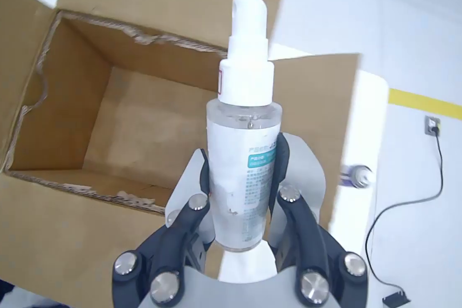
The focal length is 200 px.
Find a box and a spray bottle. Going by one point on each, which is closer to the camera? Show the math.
Box: at (63, 88), depth ≈ 30.8 cm
Spray bottle: at (243, 88), depth ≈ 8.6 cm
Compare the depths: 8.6 < 30.8
Answer: spray bottle
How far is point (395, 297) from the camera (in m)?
0.996
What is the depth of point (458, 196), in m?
1.157
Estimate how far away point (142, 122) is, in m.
0.400
